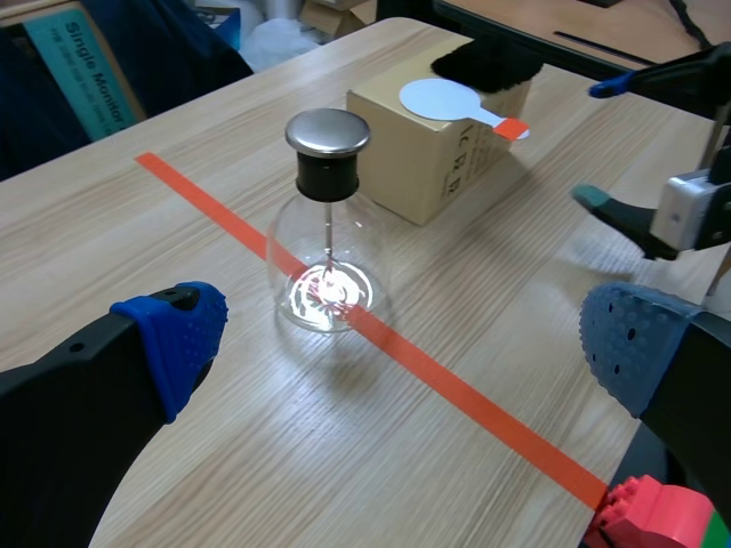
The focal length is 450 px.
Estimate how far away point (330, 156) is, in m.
0.247
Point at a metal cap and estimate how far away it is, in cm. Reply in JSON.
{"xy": [321, 131], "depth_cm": 25.5}
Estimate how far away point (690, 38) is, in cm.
71.8
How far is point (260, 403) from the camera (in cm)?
31.3
